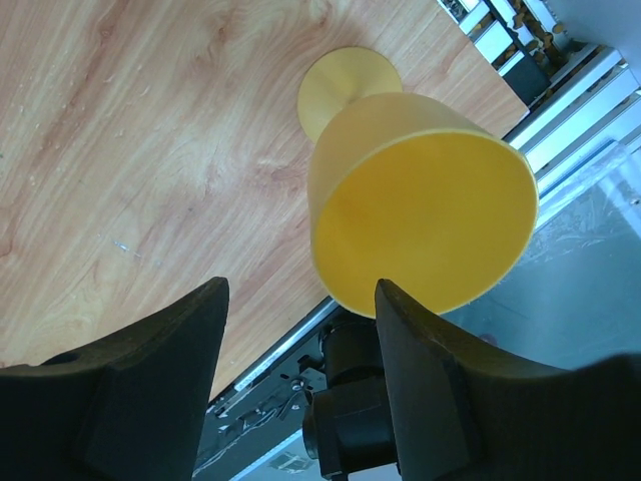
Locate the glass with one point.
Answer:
[421, 215]

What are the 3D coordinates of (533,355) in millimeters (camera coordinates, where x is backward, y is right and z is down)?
(-456, 255, 138)

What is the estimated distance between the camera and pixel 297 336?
1.331ft

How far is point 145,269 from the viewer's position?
0.343 m

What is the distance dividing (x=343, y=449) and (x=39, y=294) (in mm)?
297

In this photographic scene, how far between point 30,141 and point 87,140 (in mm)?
39

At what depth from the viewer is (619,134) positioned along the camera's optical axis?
1.008ft

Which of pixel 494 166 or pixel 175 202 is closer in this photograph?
pixel 494 166

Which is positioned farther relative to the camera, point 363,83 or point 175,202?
point 175,202

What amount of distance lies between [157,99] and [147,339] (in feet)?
0.732

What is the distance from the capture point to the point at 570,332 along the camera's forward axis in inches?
17.31

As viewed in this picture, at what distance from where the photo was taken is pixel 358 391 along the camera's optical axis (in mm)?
294

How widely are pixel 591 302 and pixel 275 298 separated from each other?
0.337 meters

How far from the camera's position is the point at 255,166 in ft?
0.976

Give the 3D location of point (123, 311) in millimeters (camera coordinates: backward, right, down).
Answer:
(-369, -185, 70)

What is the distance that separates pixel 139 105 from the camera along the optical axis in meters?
0.265

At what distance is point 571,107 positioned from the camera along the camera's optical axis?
11.52 inches

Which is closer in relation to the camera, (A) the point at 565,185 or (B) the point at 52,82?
(B) the point at 52,82
